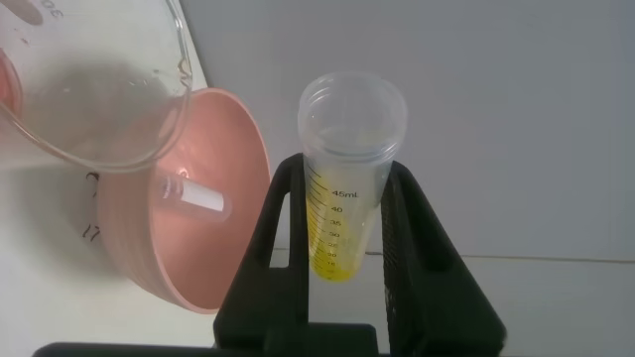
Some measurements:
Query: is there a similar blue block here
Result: no
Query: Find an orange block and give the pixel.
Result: not in the image
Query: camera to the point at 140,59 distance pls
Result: about 9.6 inches
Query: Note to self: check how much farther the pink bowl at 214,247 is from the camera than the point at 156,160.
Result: about 4.5 inches
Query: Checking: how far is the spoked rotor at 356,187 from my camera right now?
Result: not visible
